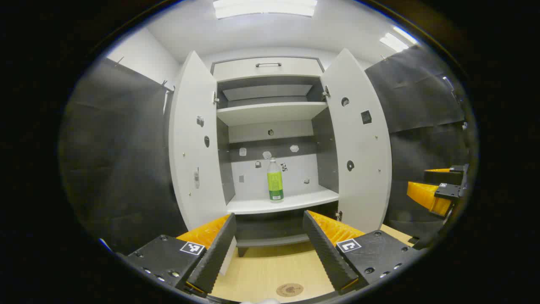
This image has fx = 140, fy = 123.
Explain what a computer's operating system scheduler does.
It decides which process or thread gets to run on the processor and when.
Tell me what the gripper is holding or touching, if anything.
Nothing; the jaws are open and empty.
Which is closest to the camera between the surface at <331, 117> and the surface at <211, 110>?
the surface at <211, 110>
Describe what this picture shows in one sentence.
A wide-angle view past orange and black gripper jaws shows an open white cabinet with a green-labelled bottle standing on one of its shelves.
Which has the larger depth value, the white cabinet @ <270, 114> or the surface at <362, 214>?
the white cabinet @ <270, 114>
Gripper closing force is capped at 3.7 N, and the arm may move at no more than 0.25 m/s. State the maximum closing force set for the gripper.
The gripper's closing force is capped at 3.7 N.
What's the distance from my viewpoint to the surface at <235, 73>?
about 47cm
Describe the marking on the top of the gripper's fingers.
Each of the two front fingers carries a black-and-white square marker.
